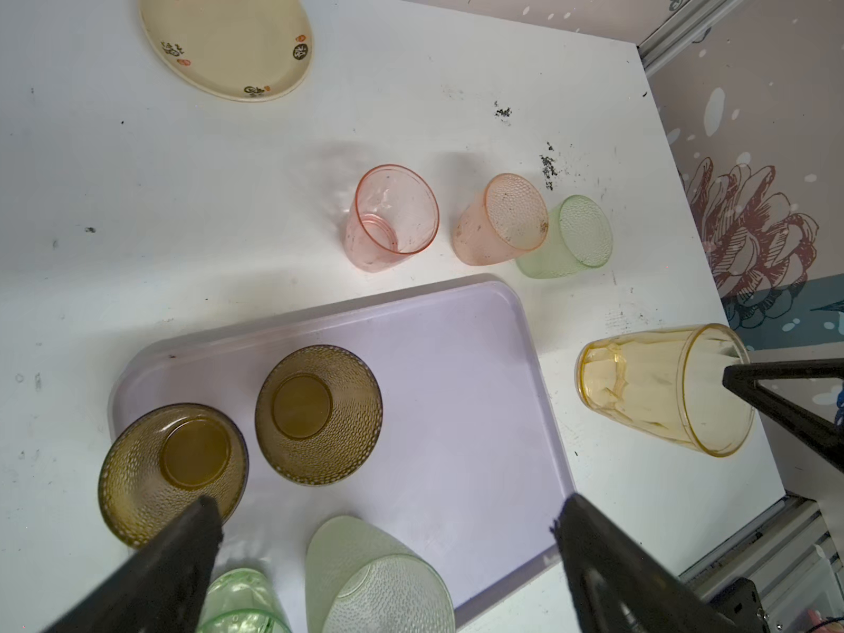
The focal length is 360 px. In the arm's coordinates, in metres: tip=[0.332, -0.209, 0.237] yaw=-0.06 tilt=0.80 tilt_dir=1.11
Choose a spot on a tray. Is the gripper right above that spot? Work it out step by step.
Tray: at (461, 482)
Going straight down, the gripper lands at: (289, 443)
Gap right in the picture ≈ 0.164 m
Gap up in the picture ≈ -0.039 m
Picture right, in the arm's axes = (cos(yaw), sin(yaw)) = (cos(-0.06), sin(-0.06)) = (0.998, -0.060)
Picture up, in the arm's axes = (-sin(yaw), cos(yaw)) = (0.060, 0.998)
Move = gap right × picture right + gap up × picture up = 0.164 × (0.998, -0.060) + (-0.039) × (0.060, 0.998) = (0.161, -0.049) m
Target = tip + move = (0.332, -0.209) + (0.161, -0.049) = (0.493, -0.258) m
Length of the move = √(0.161² + (-0.049)²) = 0.168 m
Lined up (within 0.02 m)? 0.168 ≥ 0.02, so no
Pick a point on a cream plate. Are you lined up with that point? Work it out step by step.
Cream plate: at (237, 47)
Going straight down, the gripper lands at: (289, 443)
Gap right in the picture ≈ -0.072 m
Gap up in the picture ≈ 0.345 m
Picture right, in the arm's axes = (cos(yaw), sin(yaw)) = (cos(-0.06), sin(-0.06)) = (0.998, -0.060)
Picture up, in the arm's axes = (-sin(yaw), cos(yaw)) = (0.060, 0.998)
Move = gap right × picture right + gap up × picture up = -0.072 × (0.998, -0.060) + 0.345 × (0.060, 0.998) = (-0.051, 0.349) m
Target = tip + move = (0.332, -0.209) + (-0.051, 0.349) = (0.281, 0.140) m
Length of the move = √((-0.051)² + 0.349²) = 0.353 m
Lined up (within 0.02 m)? 0.353 ≥ 0.02, so no
